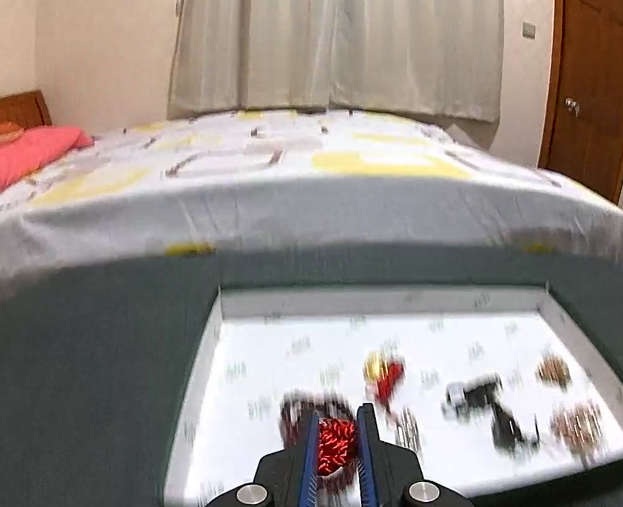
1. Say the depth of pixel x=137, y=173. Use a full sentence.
Relative to the camera, pixel x=137, y=173 sits at a depth of 703 mm.
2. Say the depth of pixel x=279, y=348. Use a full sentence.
Relative to the camera, pixel x=279, y=348 sits at a depth of 308 mm.
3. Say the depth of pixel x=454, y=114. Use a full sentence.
Relative to the camera, pixel x=454, y=114 sits at a depth of 1808 mm.
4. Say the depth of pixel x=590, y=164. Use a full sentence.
Relative to the camera, pixel x=590, y=164 sits at a depth of 1938 mm.
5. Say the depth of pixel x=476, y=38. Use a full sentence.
Relative to the camera, pixel x=476, y=38 sits at a depth of 1630 mm.
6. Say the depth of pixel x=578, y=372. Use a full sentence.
Relative to the camera, pixel x=578, y=372 sits at a depth of 264 mm.
